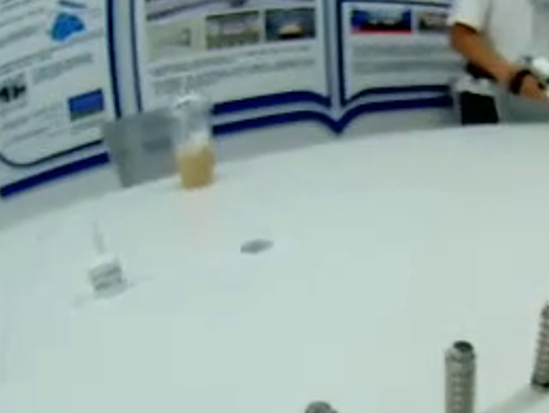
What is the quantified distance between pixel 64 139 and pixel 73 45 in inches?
16.90

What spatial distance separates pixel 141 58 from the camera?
79.12 inches

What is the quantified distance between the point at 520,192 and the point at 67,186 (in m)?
2.024

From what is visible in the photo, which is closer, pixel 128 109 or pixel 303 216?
pixel 303 216

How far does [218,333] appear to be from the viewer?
351mm

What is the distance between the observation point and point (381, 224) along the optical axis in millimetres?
524

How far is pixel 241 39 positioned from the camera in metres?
2.128

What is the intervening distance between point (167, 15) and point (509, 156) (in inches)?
68.32

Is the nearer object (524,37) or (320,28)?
(524,37)

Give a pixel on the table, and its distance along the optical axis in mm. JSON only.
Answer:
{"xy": [433, 218], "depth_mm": 520}

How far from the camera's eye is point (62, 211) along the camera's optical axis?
0.945m

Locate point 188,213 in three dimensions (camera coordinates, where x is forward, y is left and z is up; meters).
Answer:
(0.705, 0.136, -0.008)

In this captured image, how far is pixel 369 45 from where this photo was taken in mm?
2322

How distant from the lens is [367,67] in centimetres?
235.9

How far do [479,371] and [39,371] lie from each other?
0.356m

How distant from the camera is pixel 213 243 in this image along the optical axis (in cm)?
55.2

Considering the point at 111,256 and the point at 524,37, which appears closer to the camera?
the point at 111,256

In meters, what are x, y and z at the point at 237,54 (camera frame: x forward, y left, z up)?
(2.145, 0.219, 0.741)
